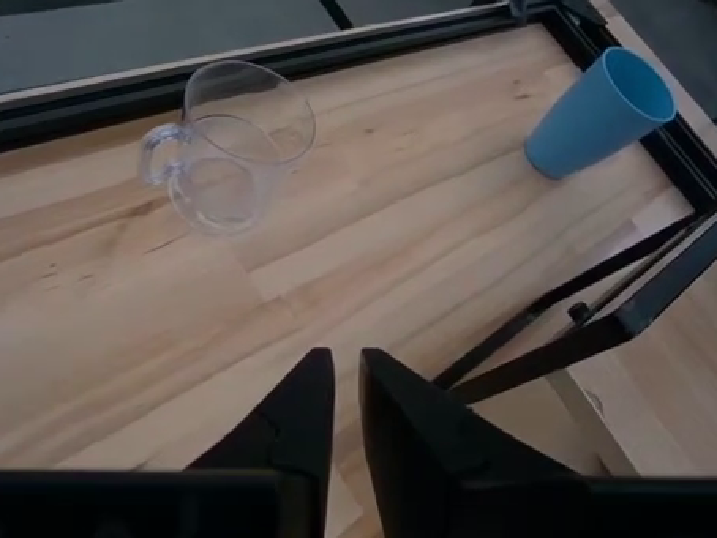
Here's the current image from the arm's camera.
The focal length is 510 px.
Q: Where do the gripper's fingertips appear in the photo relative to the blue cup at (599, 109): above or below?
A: Below
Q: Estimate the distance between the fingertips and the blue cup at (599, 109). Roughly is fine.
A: About 42 cm
